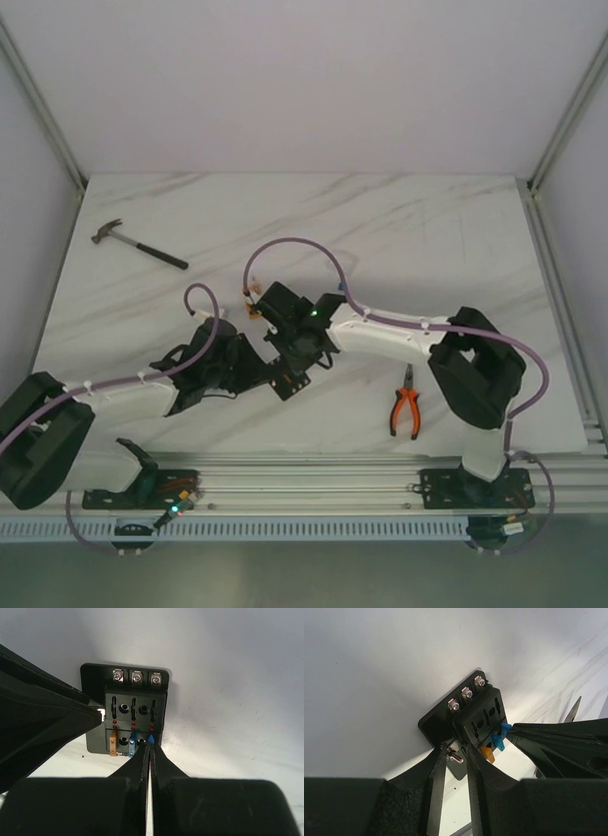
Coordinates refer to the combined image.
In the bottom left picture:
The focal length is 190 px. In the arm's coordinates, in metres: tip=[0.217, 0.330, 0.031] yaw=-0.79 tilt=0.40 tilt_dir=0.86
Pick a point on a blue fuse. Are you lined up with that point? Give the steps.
Blue fuse: at (132, 743)
Spot straight below the gripper: (148, 730)
Error right in the image ≈ -0.011 m
Error up in the image ≈ 0.000 m
Image right, in the arm's axes = (cos(yaw), sin(yaw)) = (cos(-0.79), sin(-0.79)) = (0.704, -0.710)
Image up, in the arm's axes = (-sin(yaw), cos(yaw)) = (0.710, 0.704)
Move = error right × image right + error up × image up = -0.011 × (0.704, -0.710) + 0.000 × (0.710, 0.704) = (-0.008, 0.008) m
Goal = tip + move = (0.217, 0.330) + (-0.008, 0.008) = (0.209, 0.338) m
Length of the move = √((-0.008)² + 0.008²) = 0.011 m
Lined up (within 0.02 m)? 0.011 < 0.02, so yes
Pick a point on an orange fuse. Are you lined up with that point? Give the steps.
Orange fuse: at (113, 744)
Spot straight below the gripper: (148, 730)
Error right in the image ≈ -0.027 m
Error up in the image ≈ 0.001 m
Image right, in the arm's axes = (cos(yaw), sin(yaw)) = (cos(-0.79), sin(-0.79)) = (0.704, -0.710)
Image up, in the arm's axes = (-sin(yaw), cos(yaw)) = (0.710, 0.704)
Move = error right × image right + error up × image up = -0.027 × (0.704, -0.710) + 0.001 × (0.710, 0.704) = (-0.018, 0.020) m
Goal = tip + move = (0.217, 0.330) + (-0.018, 0.020) = (0.199, 0.350) m
Length of the move = √((-0.018)² + 0.020²) = 0.027 m
Lined up (within 0.02 m)? 0.027 ≥ 0.02, so no
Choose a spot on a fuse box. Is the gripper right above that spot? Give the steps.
Fuse box: at (134, 715)
Spot straight below the gripper: (148, 730)
Error right in the image ≈ -0.009 m
Error up in the image ≈ 0.024 m
Image right, in the arm's axes = (cos(yaw), sin(yaw)) = (cos(-0.79), sin(-0.79)) = (0.704, -0.710)
Image up, in the arm's axes = (-sin(yaw), cos(yaw)) = (0.710, 0.704)
Move = error right × image right + error up × image up = -0.009 × (0.704, -0.710) + 0.024 × (0.710, 0.704) = (0.011, 0.023) m
Goal = tip + move = (0.217, 0.330) + (0.011, 0.023) = (0.228, 0.353) m
Length of the move = √(0.011² + 0.023²) = 0.025 m
Lined up (within 0.02 m)? 0.025 ≥ 0.02, so no
